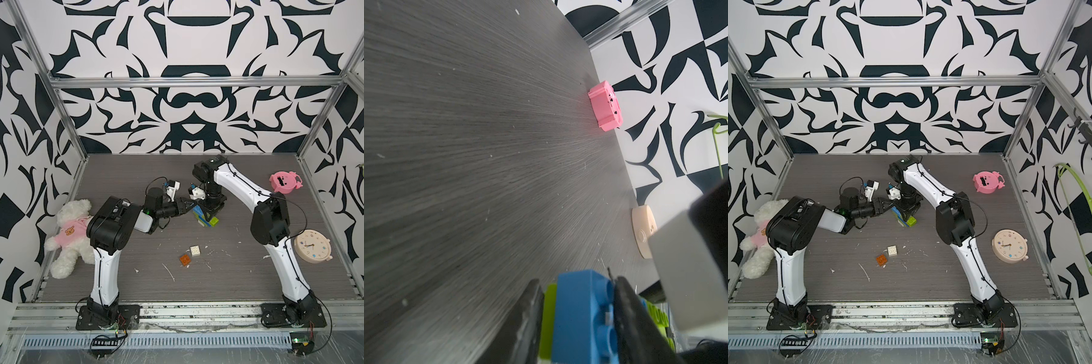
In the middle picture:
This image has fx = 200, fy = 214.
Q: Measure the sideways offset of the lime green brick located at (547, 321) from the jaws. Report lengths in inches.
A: Close to 0.4 inches left.
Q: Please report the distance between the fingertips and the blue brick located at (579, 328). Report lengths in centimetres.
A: 2.3 centimetres.
